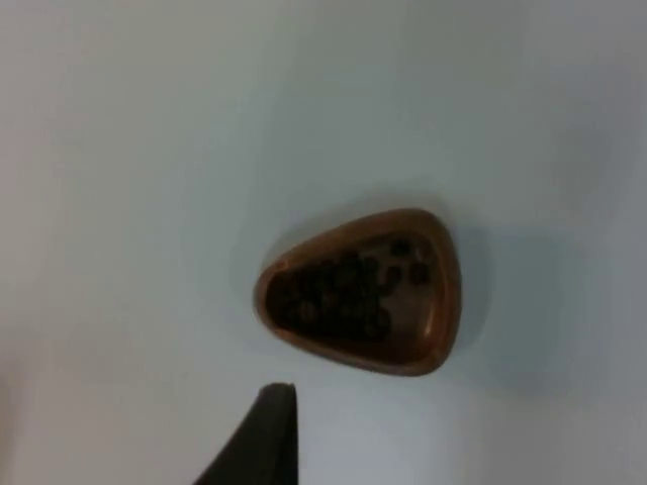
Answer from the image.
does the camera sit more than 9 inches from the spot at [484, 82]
Yes.

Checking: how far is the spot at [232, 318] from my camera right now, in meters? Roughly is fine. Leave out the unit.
0.31

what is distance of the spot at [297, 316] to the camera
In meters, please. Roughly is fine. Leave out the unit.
0.30

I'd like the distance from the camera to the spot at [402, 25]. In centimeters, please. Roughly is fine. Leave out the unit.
30

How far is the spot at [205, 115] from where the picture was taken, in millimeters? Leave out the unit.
310

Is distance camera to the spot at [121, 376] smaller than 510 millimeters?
Yes.

